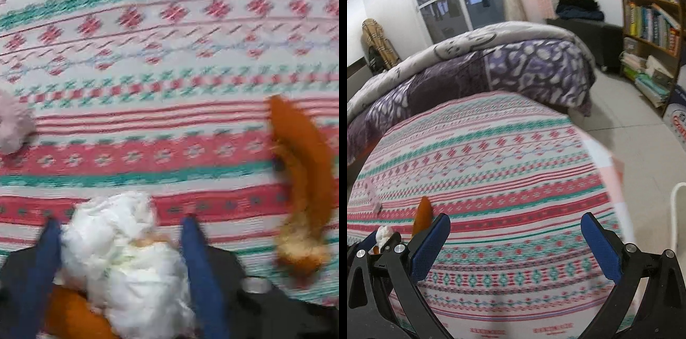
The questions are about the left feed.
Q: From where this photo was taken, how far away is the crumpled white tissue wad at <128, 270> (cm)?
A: 10.1 centimeters
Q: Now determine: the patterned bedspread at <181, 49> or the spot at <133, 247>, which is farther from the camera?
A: the patterned bedspread at <181, 49>
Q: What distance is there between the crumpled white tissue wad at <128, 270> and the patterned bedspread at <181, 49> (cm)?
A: 13.1 centimeters
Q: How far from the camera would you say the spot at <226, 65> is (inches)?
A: 6.8 inches
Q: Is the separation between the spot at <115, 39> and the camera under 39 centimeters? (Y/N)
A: Y
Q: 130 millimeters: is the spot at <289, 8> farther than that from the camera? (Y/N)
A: Y
